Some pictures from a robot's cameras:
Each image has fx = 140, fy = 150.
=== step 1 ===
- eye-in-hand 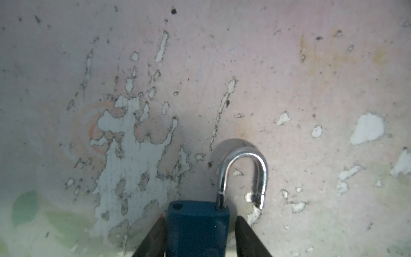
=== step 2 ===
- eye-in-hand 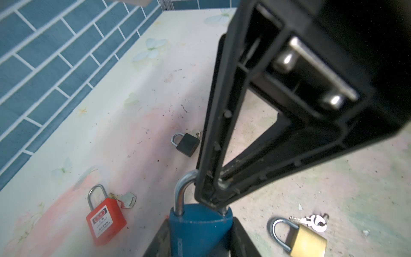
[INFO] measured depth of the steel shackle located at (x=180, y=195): 9 cm.
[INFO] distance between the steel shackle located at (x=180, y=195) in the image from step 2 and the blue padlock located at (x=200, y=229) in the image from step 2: 2 cm.
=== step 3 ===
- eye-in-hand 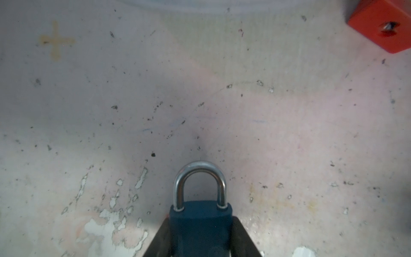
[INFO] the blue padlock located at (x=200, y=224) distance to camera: 8 cm.
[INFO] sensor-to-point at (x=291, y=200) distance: 11 cm.
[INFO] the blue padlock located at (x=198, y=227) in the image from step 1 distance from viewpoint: 8 cm.
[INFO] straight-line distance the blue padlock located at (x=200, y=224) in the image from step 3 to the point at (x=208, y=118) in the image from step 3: 6 cm.
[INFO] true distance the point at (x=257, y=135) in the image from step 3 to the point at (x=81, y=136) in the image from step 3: 13 cm.
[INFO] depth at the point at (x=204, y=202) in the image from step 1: 9 cm.
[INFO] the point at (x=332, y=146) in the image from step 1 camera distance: 9 cm.
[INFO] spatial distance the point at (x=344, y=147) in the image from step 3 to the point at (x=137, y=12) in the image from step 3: 17 cm.
